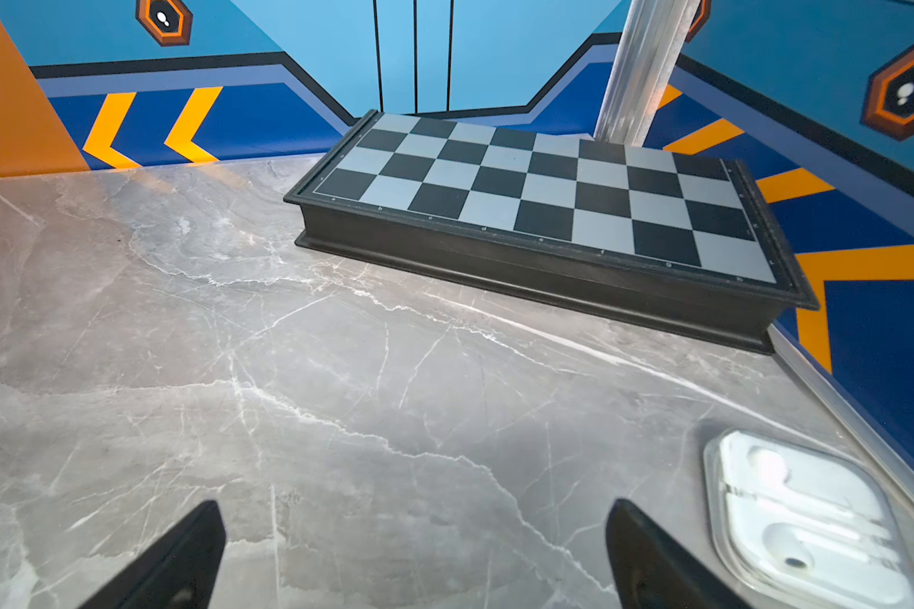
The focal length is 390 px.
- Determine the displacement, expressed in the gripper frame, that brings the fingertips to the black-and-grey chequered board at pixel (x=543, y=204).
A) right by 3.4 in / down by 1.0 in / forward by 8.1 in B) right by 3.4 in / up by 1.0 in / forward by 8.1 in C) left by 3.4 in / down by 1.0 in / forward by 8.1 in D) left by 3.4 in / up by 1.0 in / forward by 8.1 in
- B
